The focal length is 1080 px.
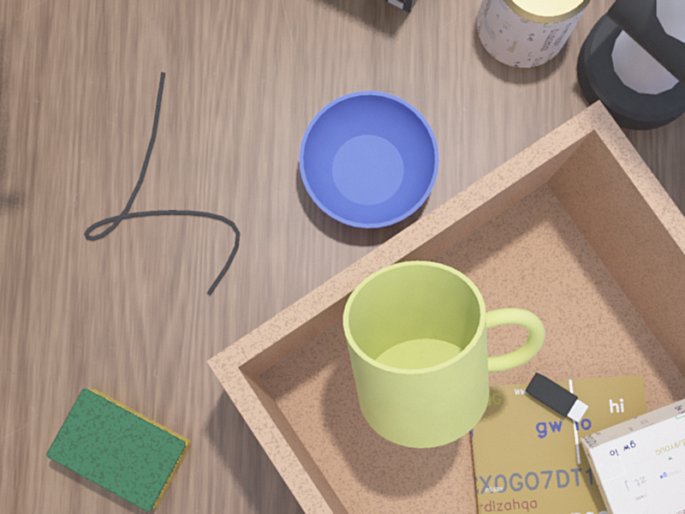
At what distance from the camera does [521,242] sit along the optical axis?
0.853 meters

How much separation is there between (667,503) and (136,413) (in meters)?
0.395

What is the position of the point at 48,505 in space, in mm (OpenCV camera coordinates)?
(-224, 189, 828)

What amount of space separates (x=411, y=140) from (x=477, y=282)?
123 millimetres

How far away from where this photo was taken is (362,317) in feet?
2.264

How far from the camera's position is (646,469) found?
773 millimetres

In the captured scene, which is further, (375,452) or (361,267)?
(375,452)

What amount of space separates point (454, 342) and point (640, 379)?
18.2 cm

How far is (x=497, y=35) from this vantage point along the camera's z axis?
32.69 inches

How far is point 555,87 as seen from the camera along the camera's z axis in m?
0.873

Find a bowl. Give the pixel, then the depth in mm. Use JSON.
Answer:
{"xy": [369, 159], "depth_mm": 861}

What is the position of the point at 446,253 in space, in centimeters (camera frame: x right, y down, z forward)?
(8.2, -0.3, 85.2)

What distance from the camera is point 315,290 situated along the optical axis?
2.230 feet

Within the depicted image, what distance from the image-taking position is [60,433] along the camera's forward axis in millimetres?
803

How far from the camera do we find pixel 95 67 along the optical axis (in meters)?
0.876

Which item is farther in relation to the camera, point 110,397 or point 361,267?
point 110,397

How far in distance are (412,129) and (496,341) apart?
0.581 ft
